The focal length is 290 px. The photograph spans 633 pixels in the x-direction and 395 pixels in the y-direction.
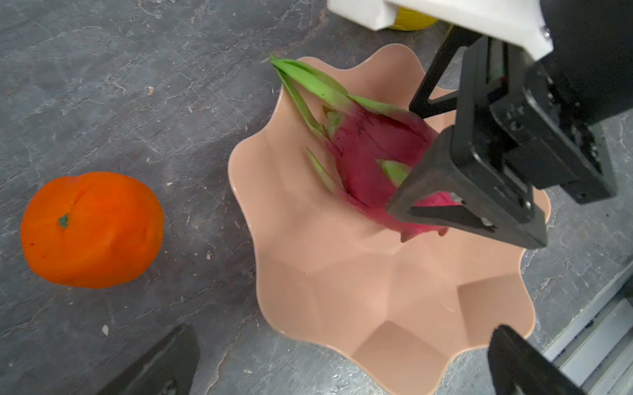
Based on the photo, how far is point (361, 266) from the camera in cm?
25.2

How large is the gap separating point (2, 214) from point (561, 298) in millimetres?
489

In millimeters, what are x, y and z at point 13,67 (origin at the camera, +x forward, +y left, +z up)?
(272, 263, 107)

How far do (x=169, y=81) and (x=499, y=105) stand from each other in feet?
0.950

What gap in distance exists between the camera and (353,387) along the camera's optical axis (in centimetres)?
24.0

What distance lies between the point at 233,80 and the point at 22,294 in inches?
8.86

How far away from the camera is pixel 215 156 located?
0.275 m

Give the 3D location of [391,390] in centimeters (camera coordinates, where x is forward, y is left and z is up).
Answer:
(17.9, -4.6, -10.7)

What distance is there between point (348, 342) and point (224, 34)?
0.302 meters

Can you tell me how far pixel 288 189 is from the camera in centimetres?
24.9

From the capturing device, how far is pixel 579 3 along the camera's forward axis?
10.1cm

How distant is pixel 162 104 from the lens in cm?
28.2

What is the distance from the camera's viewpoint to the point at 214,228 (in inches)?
10.16

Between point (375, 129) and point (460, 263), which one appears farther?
point (460, 263)

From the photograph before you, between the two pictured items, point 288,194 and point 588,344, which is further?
point 588,344

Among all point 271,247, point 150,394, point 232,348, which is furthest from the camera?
point 232,348

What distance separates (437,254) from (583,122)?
6.69 inches

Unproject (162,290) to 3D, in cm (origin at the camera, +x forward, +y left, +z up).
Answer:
(24.1, 11.7, -6.6)

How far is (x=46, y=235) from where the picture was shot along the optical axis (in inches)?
7.12

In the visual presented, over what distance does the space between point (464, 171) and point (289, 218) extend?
153 millimetres

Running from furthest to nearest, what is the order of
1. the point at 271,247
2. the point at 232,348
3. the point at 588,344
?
the point at 588,344, the point at 232,348, the point at 271,247

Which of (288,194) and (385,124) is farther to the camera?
(288,194)

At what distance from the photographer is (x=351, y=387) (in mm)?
239
